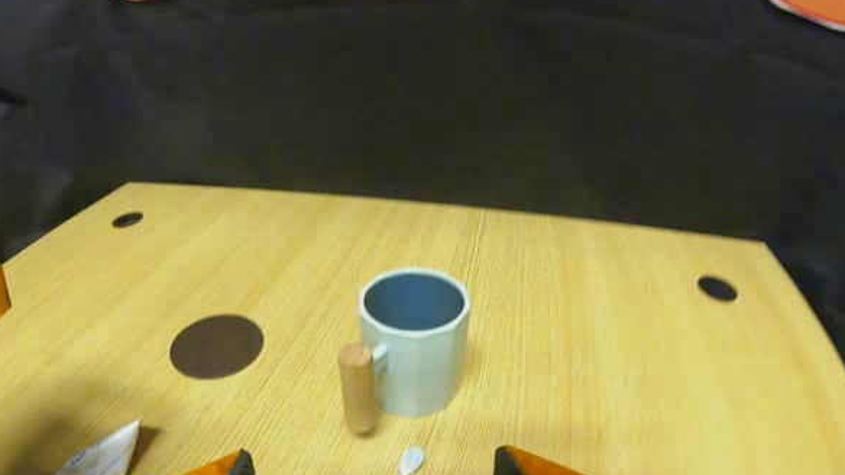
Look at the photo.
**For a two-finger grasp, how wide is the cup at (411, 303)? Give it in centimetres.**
6.7

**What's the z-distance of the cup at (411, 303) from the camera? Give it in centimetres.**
35.2

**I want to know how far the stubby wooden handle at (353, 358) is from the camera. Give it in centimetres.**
27.6

